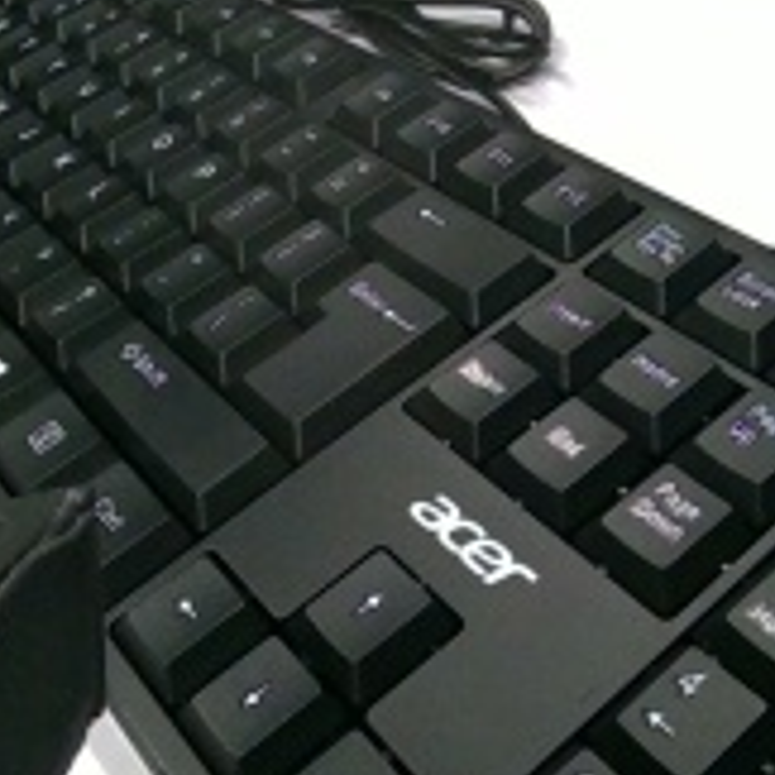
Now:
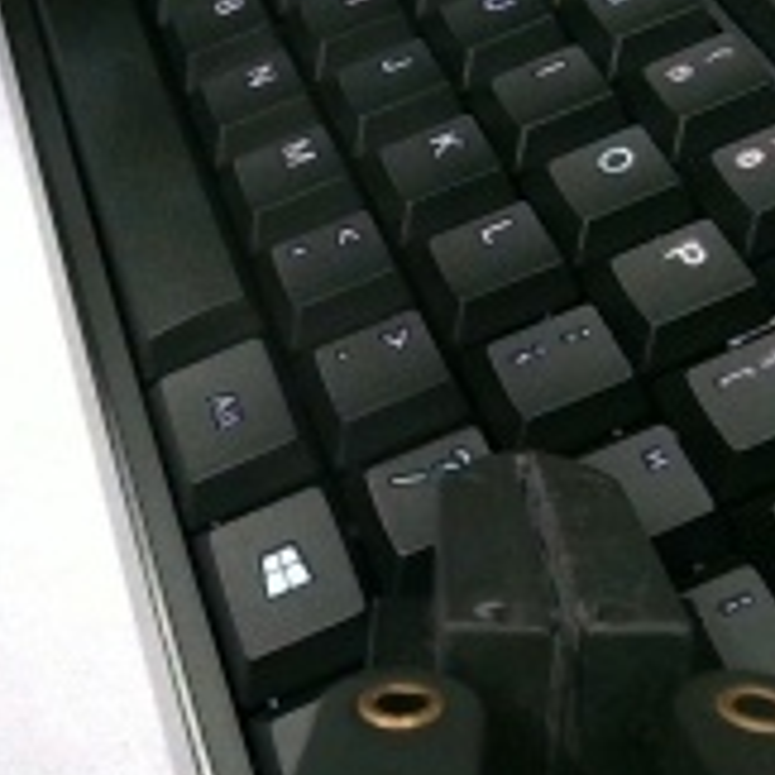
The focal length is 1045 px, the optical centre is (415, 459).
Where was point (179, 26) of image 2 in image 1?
out of view
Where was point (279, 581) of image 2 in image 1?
out of view
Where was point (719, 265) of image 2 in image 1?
[227, 170]
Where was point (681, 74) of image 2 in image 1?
[198, 94]
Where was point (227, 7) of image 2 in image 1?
out of view
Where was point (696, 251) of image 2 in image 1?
[213, 167]
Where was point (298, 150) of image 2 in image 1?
out of view
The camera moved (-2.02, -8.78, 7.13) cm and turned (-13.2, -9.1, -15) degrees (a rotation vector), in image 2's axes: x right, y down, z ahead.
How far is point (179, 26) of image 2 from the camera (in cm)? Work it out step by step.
In image 1: out of view, so can't triangulate
Estimated depth ≈ 16.9 cm
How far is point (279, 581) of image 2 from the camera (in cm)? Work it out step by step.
In image 1: out of view, so can't triangulate
Estimated depth ≈ 11.6 cm
